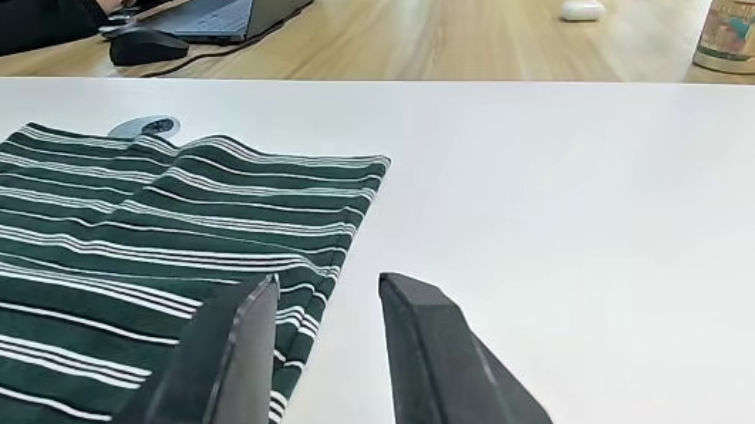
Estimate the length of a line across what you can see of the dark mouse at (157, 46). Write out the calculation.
Actual span ≈ 10.0 cm
Endpoints: (111, 46), (188, 46)
Apparent span = 188 - 111 = 77 px
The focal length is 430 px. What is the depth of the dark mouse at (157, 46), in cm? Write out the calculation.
Distance = focal length · actual span / apparent span = 430 · 10.0 / 77 = 55.8 cm
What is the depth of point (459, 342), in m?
0.068
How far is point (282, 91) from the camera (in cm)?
41.2
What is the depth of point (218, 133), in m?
0.350
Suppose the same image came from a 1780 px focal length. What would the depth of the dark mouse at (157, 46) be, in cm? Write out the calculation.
Distance = focal length · actual span / apparent span = 1780 · 10.0 / 77 = 231.2 cm
